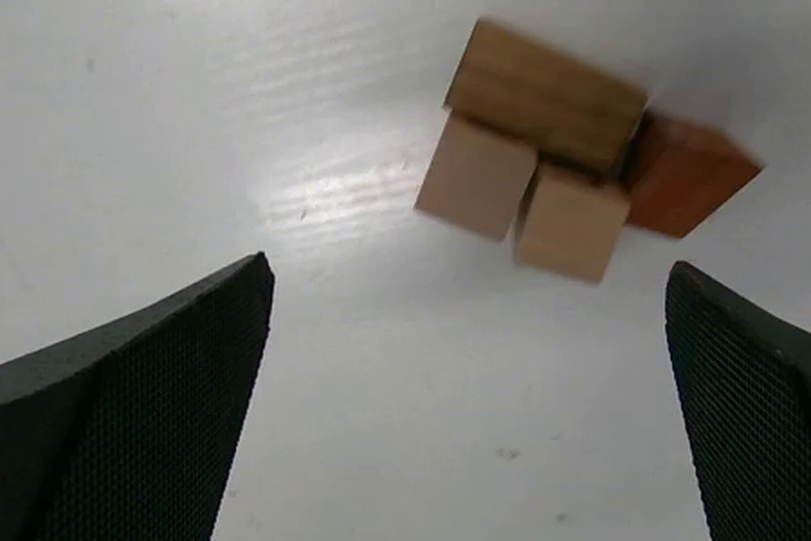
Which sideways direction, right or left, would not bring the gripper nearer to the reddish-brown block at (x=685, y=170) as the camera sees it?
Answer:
left
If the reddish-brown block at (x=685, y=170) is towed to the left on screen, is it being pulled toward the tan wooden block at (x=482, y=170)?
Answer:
yes
